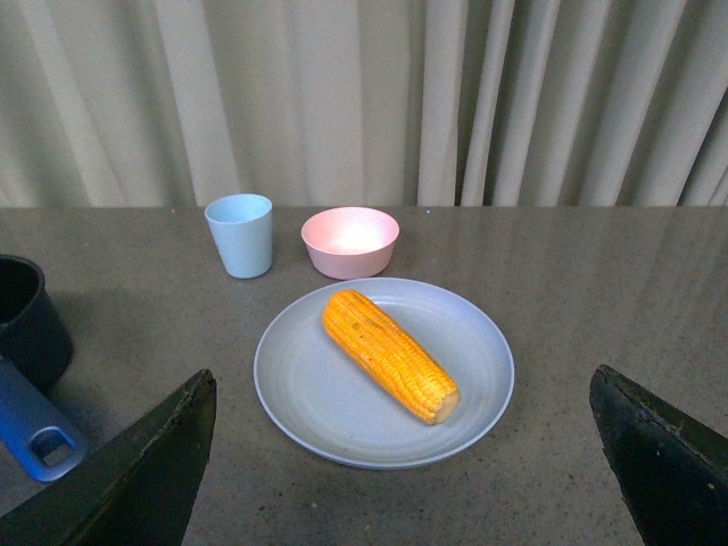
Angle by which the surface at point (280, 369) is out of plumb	57°
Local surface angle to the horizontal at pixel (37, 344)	84°
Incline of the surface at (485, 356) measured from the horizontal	39°
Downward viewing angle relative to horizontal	33°
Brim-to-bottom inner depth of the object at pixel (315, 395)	1 in
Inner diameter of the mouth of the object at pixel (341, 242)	4 in
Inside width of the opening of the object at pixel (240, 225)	3 in
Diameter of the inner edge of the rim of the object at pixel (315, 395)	8 in
